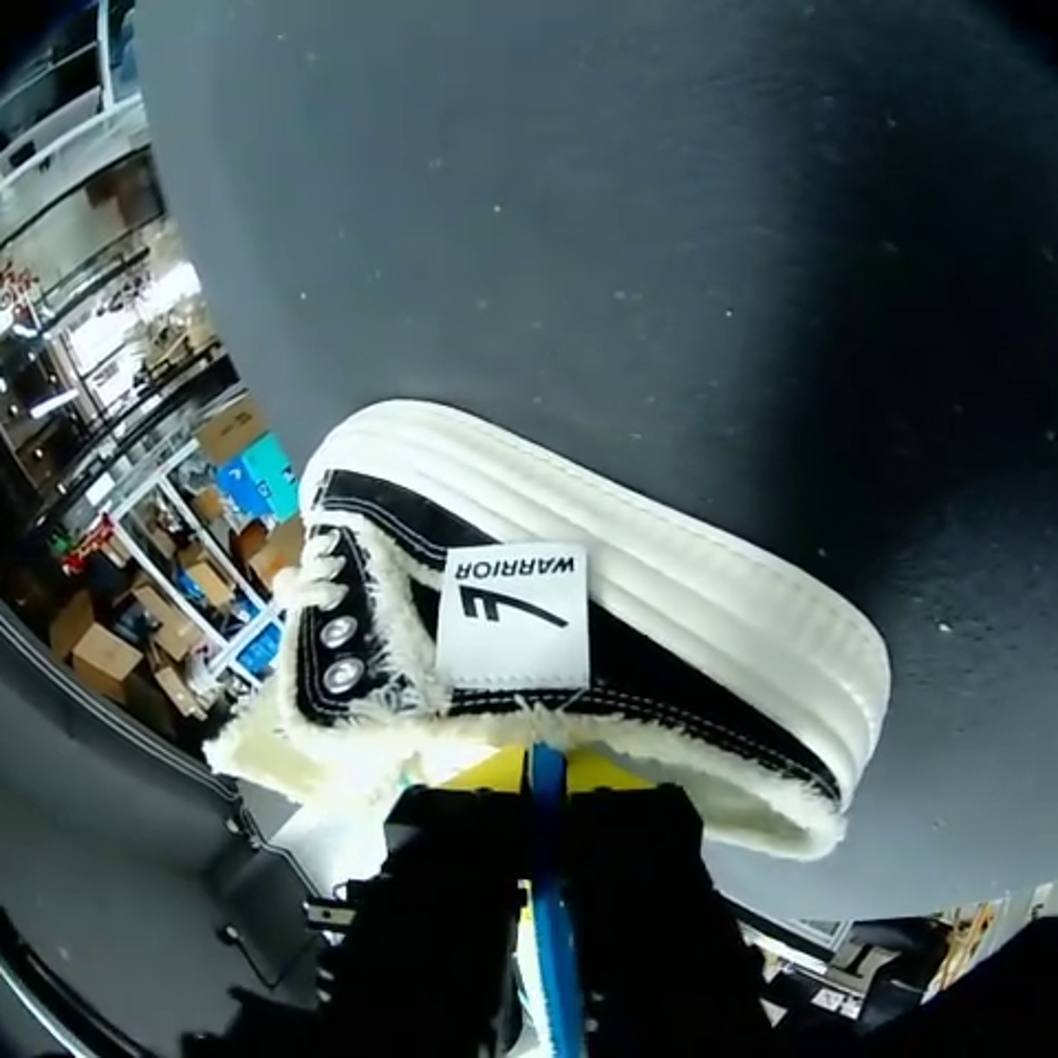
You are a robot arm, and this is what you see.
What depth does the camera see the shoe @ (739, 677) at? 91 millimeters
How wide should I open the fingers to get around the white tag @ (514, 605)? 35 millimeters
